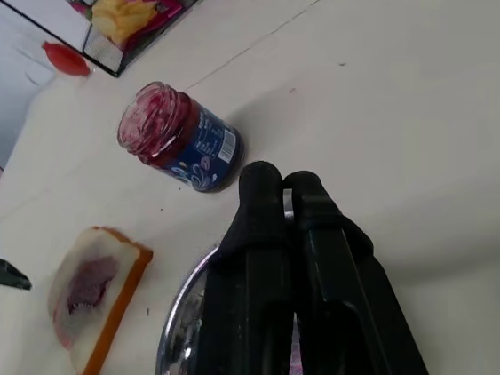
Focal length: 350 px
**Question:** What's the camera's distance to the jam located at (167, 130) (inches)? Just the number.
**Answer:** 9.0

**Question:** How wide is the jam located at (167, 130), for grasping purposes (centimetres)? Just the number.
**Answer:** 5.3

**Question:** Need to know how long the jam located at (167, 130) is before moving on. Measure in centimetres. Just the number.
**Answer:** 9.0

